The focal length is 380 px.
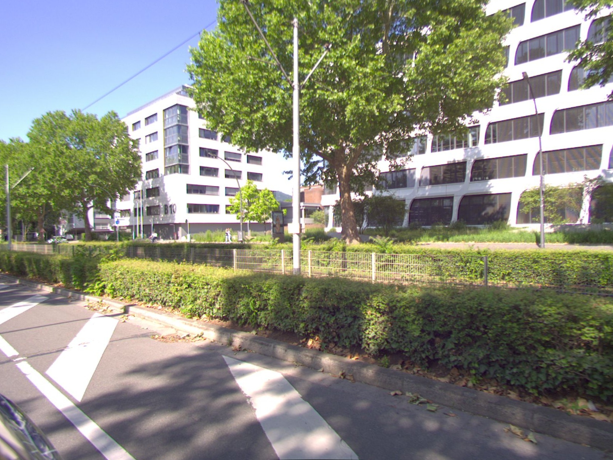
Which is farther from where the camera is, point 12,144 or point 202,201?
point 12,144

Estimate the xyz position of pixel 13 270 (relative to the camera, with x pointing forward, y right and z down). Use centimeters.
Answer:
(1526, -1133, 152)

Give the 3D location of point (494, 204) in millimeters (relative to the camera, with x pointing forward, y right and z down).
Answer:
(38503, 19331, -2592)

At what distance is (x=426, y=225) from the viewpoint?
141 ft

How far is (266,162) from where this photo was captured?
261 feet

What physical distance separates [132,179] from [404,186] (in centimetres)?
4084

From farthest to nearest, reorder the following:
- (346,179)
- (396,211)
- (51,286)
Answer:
(396,211) → (346,179) → (51,286)

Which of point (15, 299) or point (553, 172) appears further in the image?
point (553, 172)

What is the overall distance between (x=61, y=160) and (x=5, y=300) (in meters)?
55.4

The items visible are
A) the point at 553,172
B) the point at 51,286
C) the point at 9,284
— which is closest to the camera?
the point at 51,286

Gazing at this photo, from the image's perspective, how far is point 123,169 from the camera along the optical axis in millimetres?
59482

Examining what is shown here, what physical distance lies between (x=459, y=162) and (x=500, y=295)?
3473cm

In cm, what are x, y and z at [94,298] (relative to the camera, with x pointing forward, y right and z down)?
(921, -497, 156)

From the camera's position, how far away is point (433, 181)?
1662 inches

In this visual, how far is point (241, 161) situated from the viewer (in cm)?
7496

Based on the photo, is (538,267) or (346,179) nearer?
(538,267)

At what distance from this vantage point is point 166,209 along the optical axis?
68.1 m

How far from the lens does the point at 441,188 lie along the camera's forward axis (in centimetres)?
4144

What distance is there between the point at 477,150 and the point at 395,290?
3429 centimetres

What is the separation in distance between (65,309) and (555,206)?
99.1ft

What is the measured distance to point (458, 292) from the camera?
9.04m

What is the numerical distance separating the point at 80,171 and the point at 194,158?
1799 cm

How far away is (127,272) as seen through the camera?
8249 millimetres
